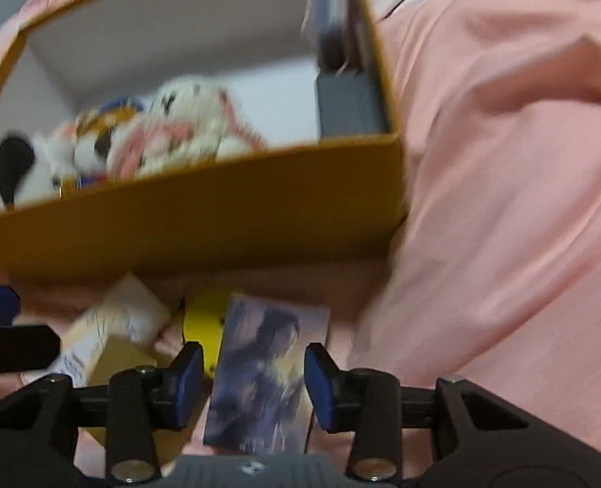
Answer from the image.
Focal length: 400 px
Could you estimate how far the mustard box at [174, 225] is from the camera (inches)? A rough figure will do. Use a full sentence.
The estimated depth of the mustard box at [174, 225] from the camera is 8 inches.
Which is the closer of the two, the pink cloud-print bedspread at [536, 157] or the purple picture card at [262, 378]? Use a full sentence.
Weighing the pink cloud-print bedspread at [536, 157] against the purple picture card at [262, 378] for camera distance, the nearer is the pink cloud-print bedspread.
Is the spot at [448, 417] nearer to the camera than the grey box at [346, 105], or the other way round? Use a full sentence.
Between the grey box at [346, 105] and the spot at [448, 417], the lens is nearest to the spot at [448, 417].
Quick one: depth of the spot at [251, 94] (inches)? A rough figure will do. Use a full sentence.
The range from the camera to the spot at [251, 94] is 13 inches.
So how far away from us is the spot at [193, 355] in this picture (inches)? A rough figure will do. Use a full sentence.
The camera's distance to the spot at [193, 355] comes out to 5 inches.
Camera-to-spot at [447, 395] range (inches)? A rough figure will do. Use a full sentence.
The spot at [447, 395] is at a depth of 3 inches.
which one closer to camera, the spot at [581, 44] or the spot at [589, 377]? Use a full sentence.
Of the spot at [589, 377] and the spot at [581, 44], the one nearer the lens is the spot at [589, 377].
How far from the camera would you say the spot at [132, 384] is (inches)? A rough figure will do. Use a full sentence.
The spot at [132, 384] appears at a camera distance of 3 inches.
